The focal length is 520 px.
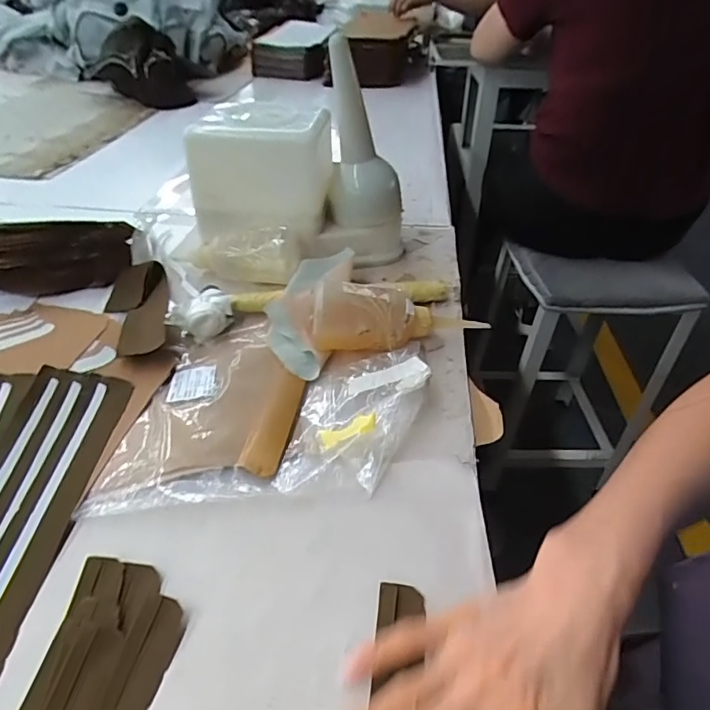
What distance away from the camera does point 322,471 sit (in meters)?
0.389

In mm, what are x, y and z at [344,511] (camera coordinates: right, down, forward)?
(-8, 111, 366)

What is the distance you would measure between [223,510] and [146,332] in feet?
0.732

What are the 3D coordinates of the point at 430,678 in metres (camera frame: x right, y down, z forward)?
(0.040, 0.170, 0.271)

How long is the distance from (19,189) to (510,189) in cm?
88.9

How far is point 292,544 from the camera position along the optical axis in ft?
1.139

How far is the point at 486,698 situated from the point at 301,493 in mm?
173

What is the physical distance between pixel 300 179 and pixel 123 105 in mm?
983

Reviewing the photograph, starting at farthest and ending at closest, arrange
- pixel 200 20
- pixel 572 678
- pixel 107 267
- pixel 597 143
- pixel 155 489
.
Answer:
pixel 200 20, pixel 597 143, pixel 107 267, pixel 155 489, pixel 572 678

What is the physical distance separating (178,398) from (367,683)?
0.878ft

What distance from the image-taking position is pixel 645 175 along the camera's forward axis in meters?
1.140

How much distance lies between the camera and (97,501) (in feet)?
1.232

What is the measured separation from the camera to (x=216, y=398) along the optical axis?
0.440m

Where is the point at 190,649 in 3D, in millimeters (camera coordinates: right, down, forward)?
(-96, 171, 300)

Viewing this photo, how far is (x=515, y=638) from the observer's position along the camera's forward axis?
271 millimetres

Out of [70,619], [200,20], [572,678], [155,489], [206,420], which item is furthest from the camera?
[200,20]

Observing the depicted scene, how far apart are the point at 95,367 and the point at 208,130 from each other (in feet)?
0.934

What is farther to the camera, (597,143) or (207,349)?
(597,143)

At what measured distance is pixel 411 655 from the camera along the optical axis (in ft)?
0.929

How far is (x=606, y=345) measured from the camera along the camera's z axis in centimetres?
148.3

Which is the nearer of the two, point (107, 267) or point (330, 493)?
point (330, 493)

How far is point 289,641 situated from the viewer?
11.93 inches

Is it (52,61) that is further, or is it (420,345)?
(52,61)
